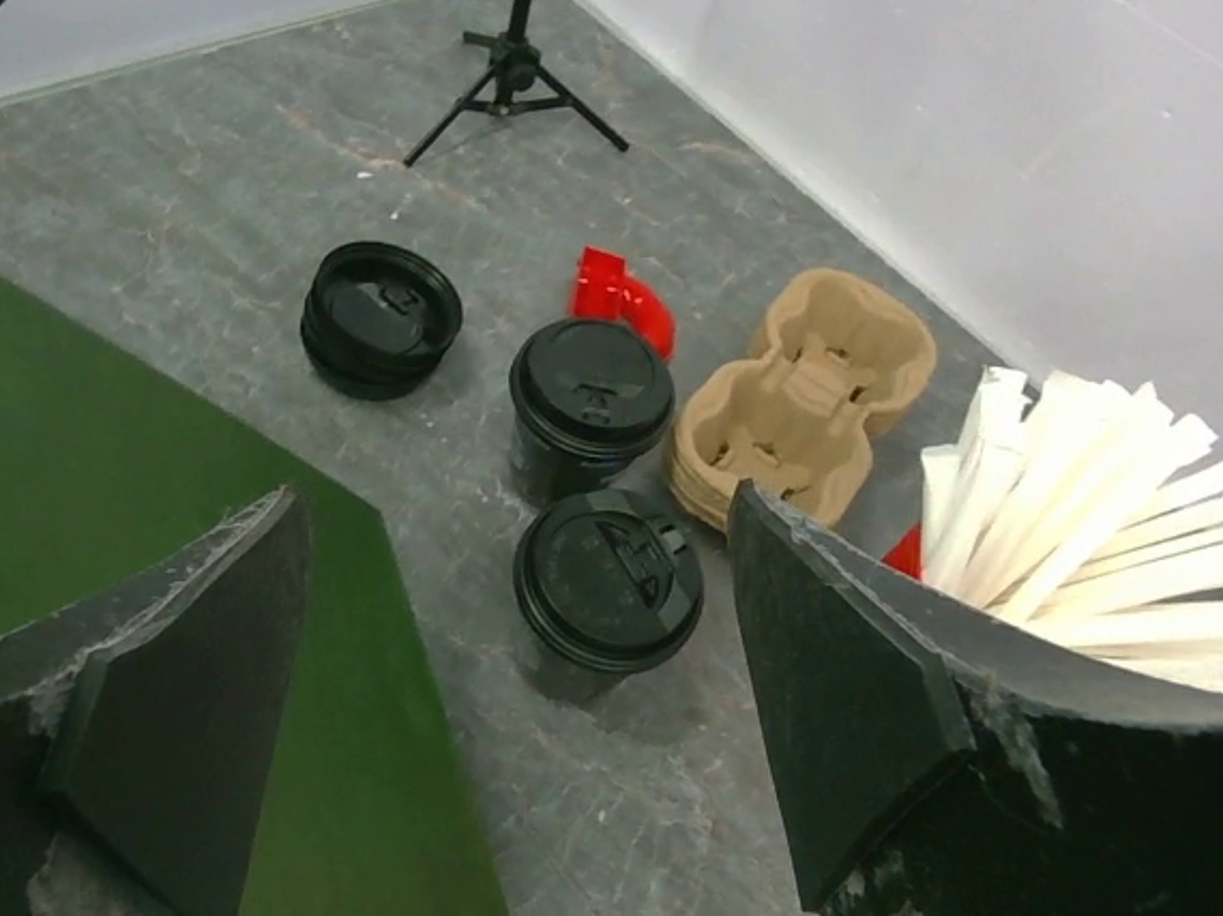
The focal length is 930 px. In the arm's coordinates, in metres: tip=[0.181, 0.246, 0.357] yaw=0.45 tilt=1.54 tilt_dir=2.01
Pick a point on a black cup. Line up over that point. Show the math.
Black cup: at (591, 389)
Spot straight below the gripper: (385, 900)
Gap right in the picture ≈ 0.082 m
Gap up in the picture ≈ 0.227 m
Picture right, in the arm's axes = (cos(yaw), sin(yaw)) = (cos(0.45), sin(0.45)) = (0.900, 0.435)
Picture up, in the arm's axes = (-sin(yaw), cos(yaw)) = (-0.435, 0.900)
Move = gap right × picture right + gap up × picture up = 0.082 × (0.900, 0.435) + 0.227 × (-0.435, 0.900) = (-0.025, 0.240) m
Target = tip + move = (0.181, 0.246) + (-0.025, 0.240) = (0.156, 0.486) m
Length of the move = √((-0.025)² + 0.240²) = 0.241 m
Lined up to begin with (within 0.02 m)? 0.241 ≥ 0.02, so no
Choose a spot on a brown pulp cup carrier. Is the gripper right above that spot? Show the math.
Brown pulp cup carrier: at (788, 410)
Spot straight below the gripper: (385, 900)
Gap right in the picture ≈ 0.214 m
Gap up in the picture ≈ 0.259 m
Picture right, in the arm's axes = (cos(yaw), sin(yaw)) = (cos(0.45), sin(0.45)) = (0.900, 0.435)
Picture up, in the arm's axes = (-sin(yaw), cos(yaw)) = (-0.435, 0.900)
Move = gap right × picture right + gap up × picture up = 0.214 × (0.900, 0.435) + 0.259 × (-0.435, 0.900) = (0.080, 0.326) m
Target = tip + move = (0.181, 0.246) + (0.080, 0.326) = (0.261, 0.572) m
Length of the move = √(0.080² + 0.326²) = 0.336 m
Lined up (within 0.02 m)? 0.336 ≥ 0.02, so no
